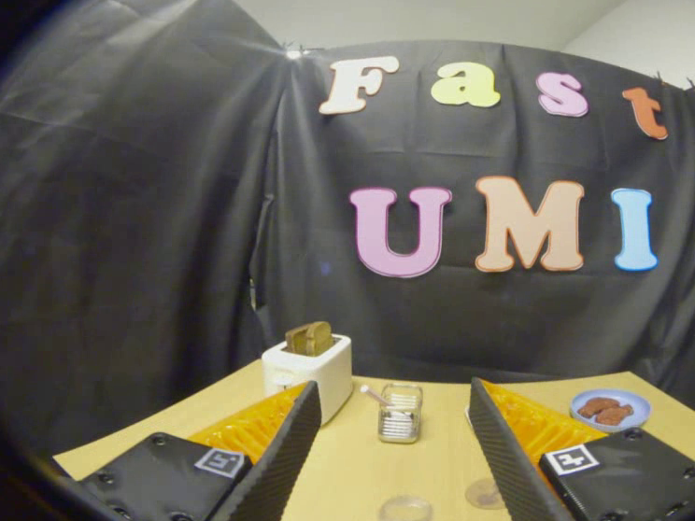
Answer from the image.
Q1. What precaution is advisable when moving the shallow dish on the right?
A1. Keep it level to avoid spilling its contents.

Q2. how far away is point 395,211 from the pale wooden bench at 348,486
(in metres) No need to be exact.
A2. Around 0.79 meters.

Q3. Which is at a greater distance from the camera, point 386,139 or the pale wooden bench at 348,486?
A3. Point 386,139.

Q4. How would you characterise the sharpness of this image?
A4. Somewhat soft and grainy

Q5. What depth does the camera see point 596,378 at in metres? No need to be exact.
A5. Around 0.55 meters.

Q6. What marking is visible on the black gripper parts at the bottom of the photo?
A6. Each bears a square black-and-white fiducial marker.

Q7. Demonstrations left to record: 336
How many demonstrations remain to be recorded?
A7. There are 336 demonstrations left to record.

